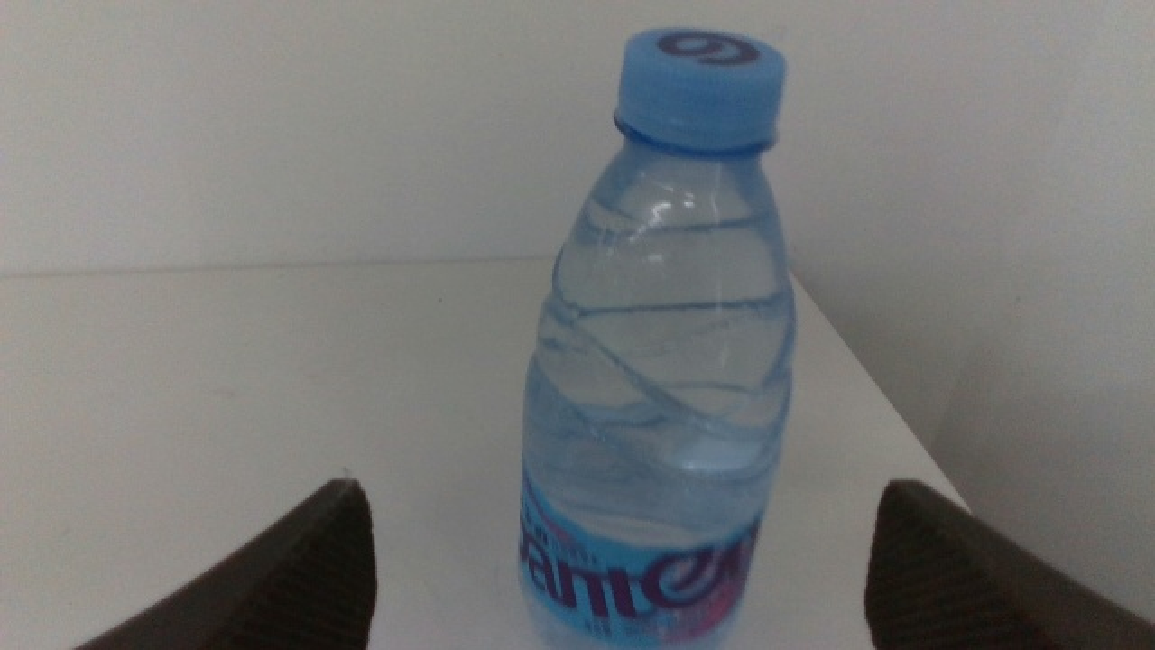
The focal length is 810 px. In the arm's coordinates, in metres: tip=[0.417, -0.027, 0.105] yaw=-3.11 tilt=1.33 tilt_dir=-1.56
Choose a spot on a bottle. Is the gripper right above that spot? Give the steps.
Bottle: at (619, 486)
Where the gripper would land: below the picture
Gap right in the picture ≈ 0.007 m
Gap up in the picture ≈ 0.053 m
Picture right, in the arm's axes = (cos(yaw), sin(yaw)) = (cos(-3.11), sin(-3.11)) = (-1.000, -0.032)
Picture up, in the arm's axes = (-sin(yaw), cos(yaw)) = (0.032, -1.000)
Move = gap right * picture right + gap up * picture up = 0.007 * (-1.000, -0.032) + 0.053 * (0.032, -1.000) = (-0.005, -0.053) m
Goal = tip + move = (0.417, -0.027) + (-0.005, -0.053) = (0.412, -0.080) m
Length of the move = sqrt((-0.005)^2 + (-0.053)^2) = 0.053 m
Lined up (within 0.02 m)? 0.053 >= 0.02, so no
